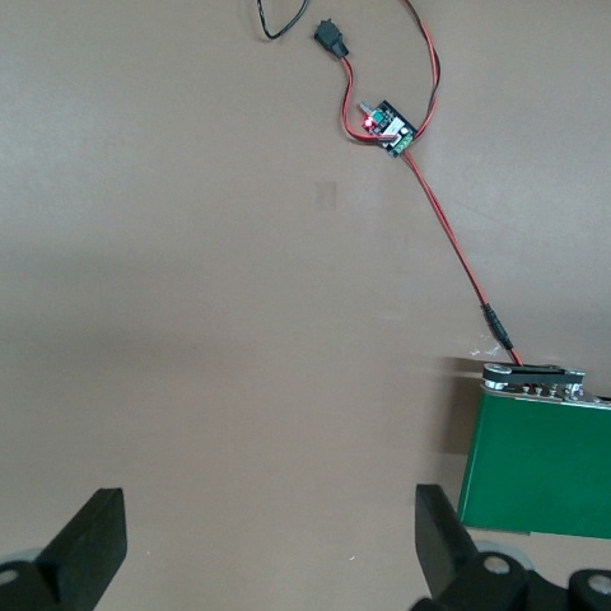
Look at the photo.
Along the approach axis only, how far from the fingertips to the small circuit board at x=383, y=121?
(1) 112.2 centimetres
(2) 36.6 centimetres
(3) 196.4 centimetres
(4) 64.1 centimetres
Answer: (2)
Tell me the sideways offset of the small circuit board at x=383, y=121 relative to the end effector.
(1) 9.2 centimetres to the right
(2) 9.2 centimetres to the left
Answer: (1)
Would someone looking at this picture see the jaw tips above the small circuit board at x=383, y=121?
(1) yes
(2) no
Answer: (2)
